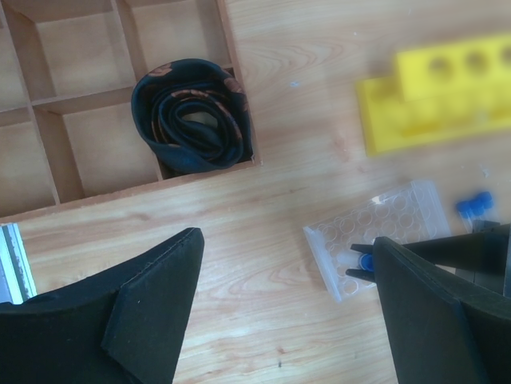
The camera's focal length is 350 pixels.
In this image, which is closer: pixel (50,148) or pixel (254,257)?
pixel (50,148)
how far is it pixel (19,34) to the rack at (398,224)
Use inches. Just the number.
15.1
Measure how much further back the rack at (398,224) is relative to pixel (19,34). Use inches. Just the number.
1.9
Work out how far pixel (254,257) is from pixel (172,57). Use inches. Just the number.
8.3
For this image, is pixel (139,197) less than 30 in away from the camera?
Yes.
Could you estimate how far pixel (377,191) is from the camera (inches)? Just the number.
14.0
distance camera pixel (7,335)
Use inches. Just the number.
2.0
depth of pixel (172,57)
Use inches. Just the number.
13.3
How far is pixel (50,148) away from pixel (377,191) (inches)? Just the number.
12.1
